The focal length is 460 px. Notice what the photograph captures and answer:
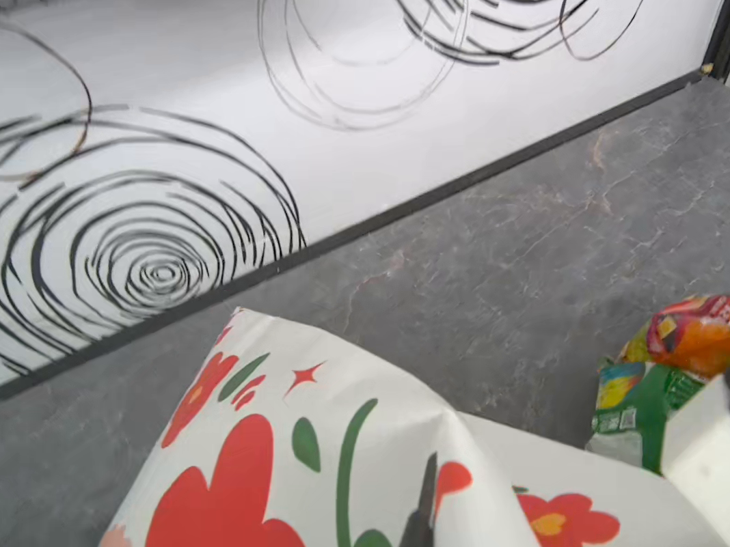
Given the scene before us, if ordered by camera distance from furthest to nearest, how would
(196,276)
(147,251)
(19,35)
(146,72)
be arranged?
(196,276)
(147,251)
(146,72)
(19,35)

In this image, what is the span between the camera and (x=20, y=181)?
42.3 centimetres

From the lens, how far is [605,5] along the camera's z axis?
484mm

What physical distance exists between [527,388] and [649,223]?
22.3cm

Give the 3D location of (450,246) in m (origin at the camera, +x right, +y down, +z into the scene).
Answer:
(0.093, -0.026, 0.475)

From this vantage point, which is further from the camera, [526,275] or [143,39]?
[526,275]

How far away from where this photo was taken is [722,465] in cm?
8.5

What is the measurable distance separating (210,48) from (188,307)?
0.243 metres

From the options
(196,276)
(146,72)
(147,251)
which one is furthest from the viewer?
(196,276)

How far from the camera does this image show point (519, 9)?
1.501 feet

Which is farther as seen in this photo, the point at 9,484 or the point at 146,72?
the point at 9,484

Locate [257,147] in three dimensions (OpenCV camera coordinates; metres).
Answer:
(-0.099, -0.115, 0.466)

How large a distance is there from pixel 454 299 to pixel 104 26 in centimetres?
34.2

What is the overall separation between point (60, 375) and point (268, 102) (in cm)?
31.1

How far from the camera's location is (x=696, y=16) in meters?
0.533

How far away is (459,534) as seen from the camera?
0.082 metres

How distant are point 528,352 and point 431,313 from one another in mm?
96

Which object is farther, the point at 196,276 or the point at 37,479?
the point at 196,276

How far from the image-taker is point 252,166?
477mm

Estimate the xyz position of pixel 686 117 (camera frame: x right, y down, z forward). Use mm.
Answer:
(405, -184, 517)

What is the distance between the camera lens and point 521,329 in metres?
0.401

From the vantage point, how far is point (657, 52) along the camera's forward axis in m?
0.548

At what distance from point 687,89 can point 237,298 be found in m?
0.614
